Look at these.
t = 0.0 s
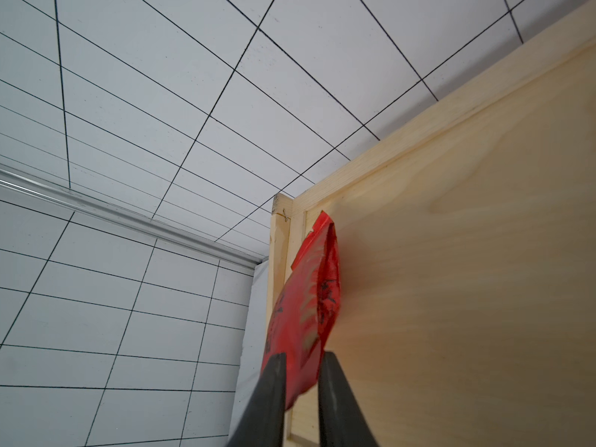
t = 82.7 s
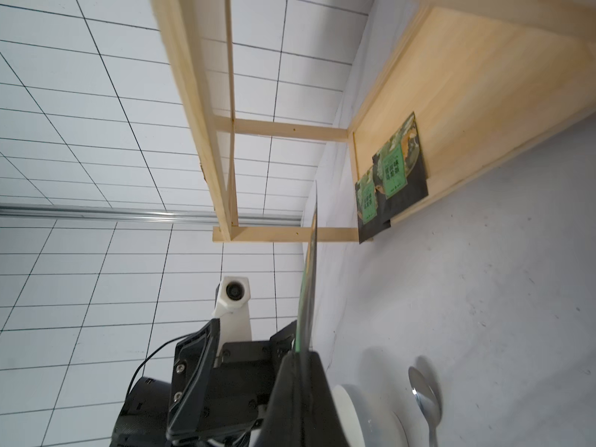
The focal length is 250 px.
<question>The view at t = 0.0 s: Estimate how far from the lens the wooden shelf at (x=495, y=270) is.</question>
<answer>Approximately 94 millimeters.</answer>
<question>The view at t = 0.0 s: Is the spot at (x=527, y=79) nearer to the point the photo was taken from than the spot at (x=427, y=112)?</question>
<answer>yes</answer>
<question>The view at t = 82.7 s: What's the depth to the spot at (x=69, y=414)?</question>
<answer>The depth is 555 millimeters.</answer>
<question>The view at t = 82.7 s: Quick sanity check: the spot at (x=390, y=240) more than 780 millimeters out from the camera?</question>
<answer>no</answer>
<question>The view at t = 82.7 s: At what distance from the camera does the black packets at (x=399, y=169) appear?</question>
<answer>269 millimeters.</answer>
